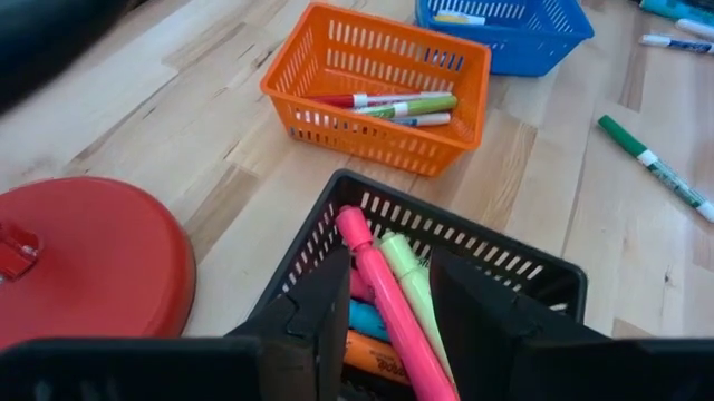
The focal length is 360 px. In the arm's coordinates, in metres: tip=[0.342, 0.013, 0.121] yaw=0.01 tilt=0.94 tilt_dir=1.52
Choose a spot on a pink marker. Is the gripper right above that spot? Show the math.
Pink marker: pixel (384, 301)
Where the gripper would land: (363, 348)
Error right in the picture ≈ 0.010 m
Error up in the picture ≈ 0.022 m
Picture right, in the arm's axes = (cos(yaw), sin(yaw)) = (cos(0.01), sin(0.01)) = (1.000, 0.010)
Picture up, in the arm's axes = (-sin(yaw), cos(yaw)) = (-0.010, 1.000)
Move = error right · picture right + error up · picture up = 0.010 · (1.000, 0.010) + 0.022 · (-0.010, 1.000) = (0.010, 0.022) m
Target = tip + move = (0.342, 0.013) + (0.010, 0.022) = (0.352, 0.035) m
Length of the move = √(0.010² + 0.022²) = 0.024 m
Lined up (within 0.02 m)? 0.024 ≥ 0.02, so no
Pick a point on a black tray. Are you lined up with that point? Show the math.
Black tray: pixel (558, 273)
Where the gripper would land: (363, 348)
Error right in the picture ≈ 0.108 m
Error up in the picture ≈ 0.036 m
Picture right, in the arm's axes = (cos(yaw), sin(yaw)) = (cos(0.01), sin(0.01)) = (1.000, 0.010)
Picture up, in the arm's axes = (-sin(yaw), cos(yaw)) = (-0.010, 1.000)
Move = error right · picture right + error up · picture up = 0.108 · (1.000, 0.010) + 0.036 · (-0.010, 1.000) = (0.108, 0.037) m
Target = tip + move = (0.342, 0.013) + (0.108, 0.037) = (0.450, 0.050) m
Length of the move = √(0.108² + 0.037²) = 0.114 m
Lined up (within 0.02 m)? 0.114 ≥ 0.02, so no
